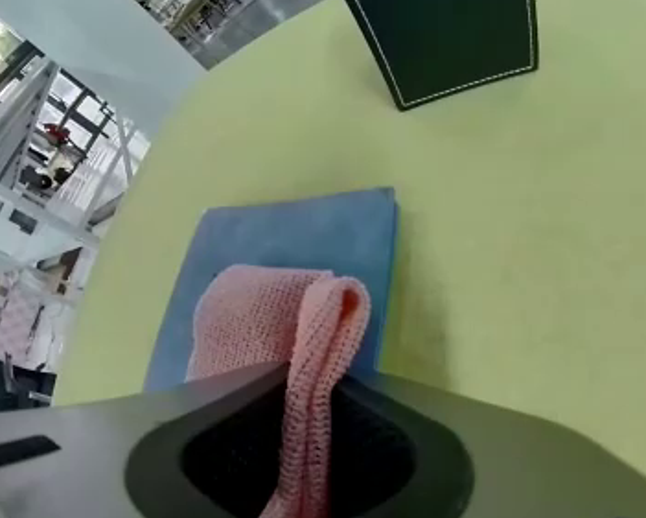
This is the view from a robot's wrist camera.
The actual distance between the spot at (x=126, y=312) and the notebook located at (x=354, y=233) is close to 24 centimeters.
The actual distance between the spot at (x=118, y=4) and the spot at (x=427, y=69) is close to 106 centimeters.
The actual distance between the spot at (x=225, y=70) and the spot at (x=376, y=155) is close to 35 centimeters.
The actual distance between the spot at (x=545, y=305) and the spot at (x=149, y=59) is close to 110 centimeters.
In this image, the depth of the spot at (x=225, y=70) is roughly 35 centimeters.
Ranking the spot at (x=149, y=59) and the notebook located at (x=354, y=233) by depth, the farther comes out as the spot at (x=149, y=59).
